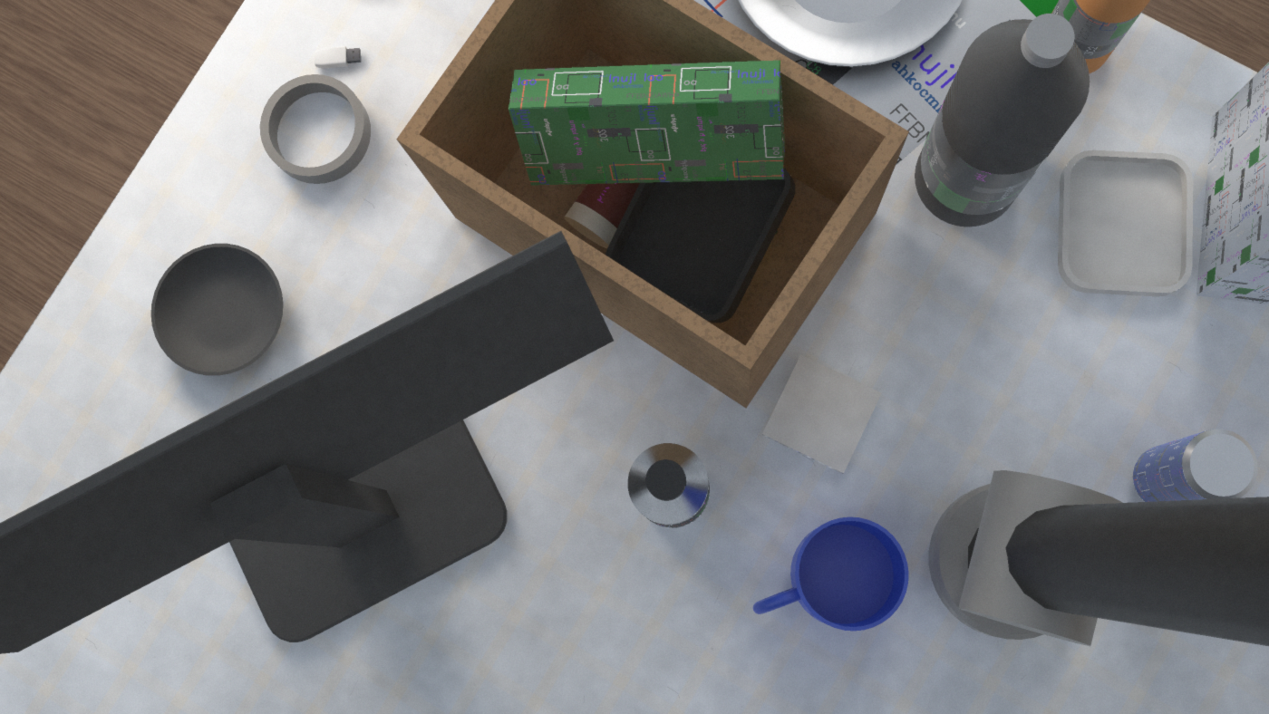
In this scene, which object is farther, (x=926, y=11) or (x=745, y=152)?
(x=926, y=11)

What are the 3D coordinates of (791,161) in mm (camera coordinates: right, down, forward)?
(130, -162, 1157)

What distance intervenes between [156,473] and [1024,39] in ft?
1.928

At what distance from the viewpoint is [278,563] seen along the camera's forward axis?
1.163 m

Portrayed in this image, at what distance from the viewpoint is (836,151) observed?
106.5 cm

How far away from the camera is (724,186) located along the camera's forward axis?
114.0 centimetres

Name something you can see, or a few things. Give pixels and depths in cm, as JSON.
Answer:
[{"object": "bottle", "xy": [1002, 119], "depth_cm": 94.1}, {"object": "bowl", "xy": [217, 309], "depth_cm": 120.8}]

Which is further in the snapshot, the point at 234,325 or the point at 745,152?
the point at 234,325

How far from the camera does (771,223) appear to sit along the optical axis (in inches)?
43.35

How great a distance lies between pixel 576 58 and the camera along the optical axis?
1208 mm

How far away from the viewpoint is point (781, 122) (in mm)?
1005

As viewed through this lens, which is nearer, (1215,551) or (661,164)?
(1215,551)

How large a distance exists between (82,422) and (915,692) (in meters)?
0.737

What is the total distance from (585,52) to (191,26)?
1.072m

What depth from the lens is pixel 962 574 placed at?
110.1cm

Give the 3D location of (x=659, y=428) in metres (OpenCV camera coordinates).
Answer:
(0.021, 0.060, 1.170)

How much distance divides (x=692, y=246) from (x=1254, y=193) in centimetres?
43.0

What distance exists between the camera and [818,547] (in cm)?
114.2
